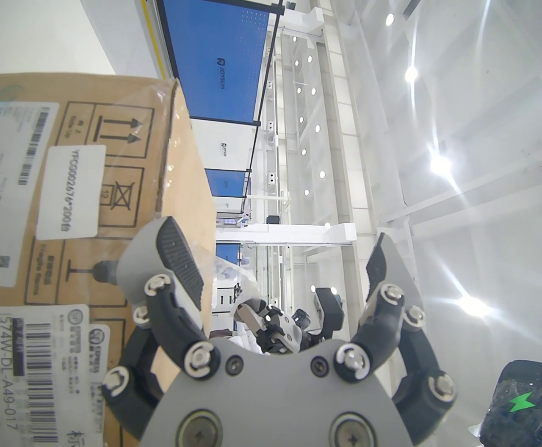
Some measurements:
Q1. What's the camera depth reading for the labels seen at x=70, y=191? (in m)
A1. Approximately 0.13 m.

Q2. distance from camera to the spot at x=385, y=102? (in m)
A2. The depth is 4.15 m.

Q3. Give me the depth of the spot at x=269, y=135. (in m)
A3. Its depth is about 6.65 m.

Q4. What's the depth of the spot at x=351, y=150 in this frame? (in m)
A4. It's about 4.82 m away.

Q5. how far away is the spot at x=128, y=43 from the camera in this shot
(in m)
A5. The depth is 1.37 m.

